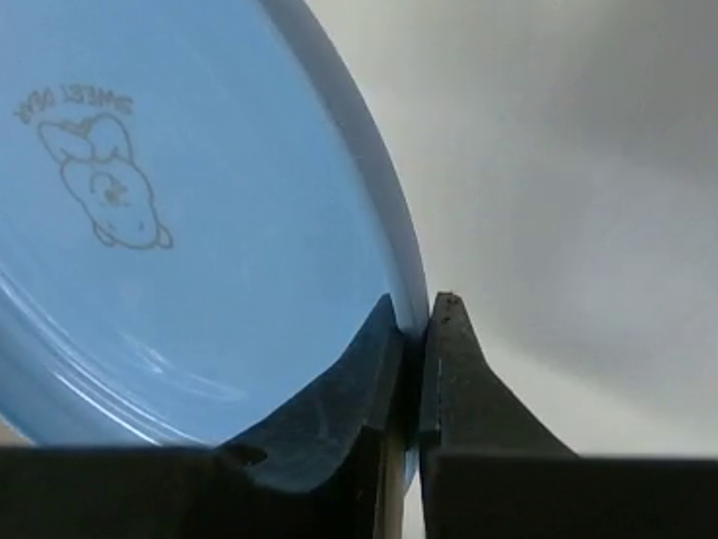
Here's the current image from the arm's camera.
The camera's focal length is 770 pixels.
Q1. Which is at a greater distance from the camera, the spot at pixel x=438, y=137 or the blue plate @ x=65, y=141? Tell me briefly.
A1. Looks like the spot at pixel x=438, y=137.

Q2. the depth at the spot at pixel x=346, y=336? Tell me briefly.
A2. About 16.5 cm from the camera.

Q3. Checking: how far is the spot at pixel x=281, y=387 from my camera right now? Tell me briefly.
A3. About 18.9 cm.

